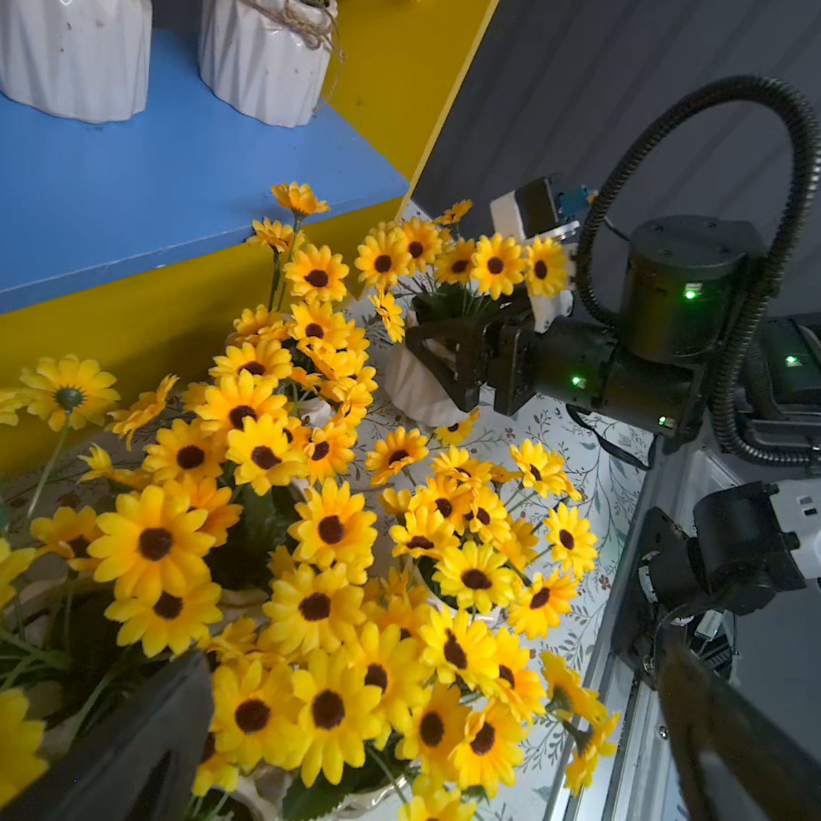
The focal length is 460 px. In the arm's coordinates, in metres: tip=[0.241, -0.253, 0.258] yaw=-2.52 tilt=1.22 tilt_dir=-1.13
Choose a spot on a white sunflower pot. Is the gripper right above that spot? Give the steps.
White sunflower pot: pixel (61, 53)
Spot straight below the gripper: (310, 738)
Gap right in the picture ≈ -0.195 m
Gap up in the picture ≈ 0.272 m
Picture right, in the arm's axes = (cos(yaw), sin(yaw)) = (cos(-2.52), sin(-2.52)) = (-0.813, -0.582)
Picture up, in the arm's axes = (-sin(yaw), cos(yaw)) = (0.582, -0.813)
Move = gap right × picture right + gap up × picture up = -0.195 × (-0.813, -0.582) + 0.272 × (0.582, -0.813) = (0.317, -0.108) m
New position = tip + move = (0.241, -0.253) + (0.317, -0.108) = (0.558, -0.361) m
Distance to move = √(0.317² + (-0.108)²) = 0.335 m
Lined up (within 0.02 m)? 0.335 ≥ 0.02, so no
